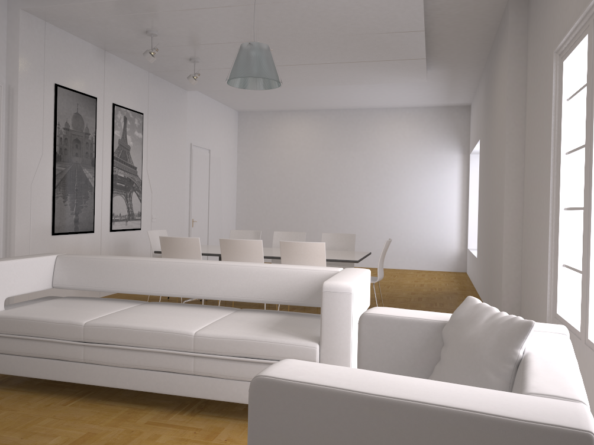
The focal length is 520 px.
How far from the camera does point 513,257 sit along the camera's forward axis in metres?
5.41

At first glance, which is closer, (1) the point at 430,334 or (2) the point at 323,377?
(2) the point at 323,377

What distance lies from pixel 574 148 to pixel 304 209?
27.7ft

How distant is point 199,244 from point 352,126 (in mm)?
6821

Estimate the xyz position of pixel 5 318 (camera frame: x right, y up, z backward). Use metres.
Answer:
(-1.90, -0.62, -3.43)

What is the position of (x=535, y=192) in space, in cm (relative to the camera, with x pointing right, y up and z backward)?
(215, 27, -472)

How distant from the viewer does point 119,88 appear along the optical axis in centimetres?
735

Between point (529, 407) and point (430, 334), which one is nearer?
point (529, 407)

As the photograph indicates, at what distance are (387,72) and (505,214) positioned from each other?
130 inches

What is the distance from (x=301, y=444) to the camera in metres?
1.28

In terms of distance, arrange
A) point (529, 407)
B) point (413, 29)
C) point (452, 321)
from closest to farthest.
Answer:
1. point (529, 407)
2. point (452, 321)
3. point (413, 29)

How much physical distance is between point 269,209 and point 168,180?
365 cm

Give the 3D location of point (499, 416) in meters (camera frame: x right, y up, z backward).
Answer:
(0.42, -0.40, -1.10)

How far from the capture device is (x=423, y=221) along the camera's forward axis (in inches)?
442

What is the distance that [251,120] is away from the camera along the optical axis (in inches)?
479

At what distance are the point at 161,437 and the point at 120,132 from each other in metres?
5.43

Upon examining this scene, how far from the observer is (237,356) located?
3.03 m

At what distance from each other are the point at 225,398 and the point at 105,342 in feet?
2.74

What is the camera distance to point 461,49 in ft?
23.5

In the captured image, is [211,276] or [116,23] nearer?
[211,276]

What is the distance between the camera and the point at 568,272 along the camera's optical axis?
372cm

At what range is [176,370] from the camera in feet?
10.3

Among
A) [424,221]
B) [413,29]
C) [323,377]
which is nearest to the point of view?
[323,377]
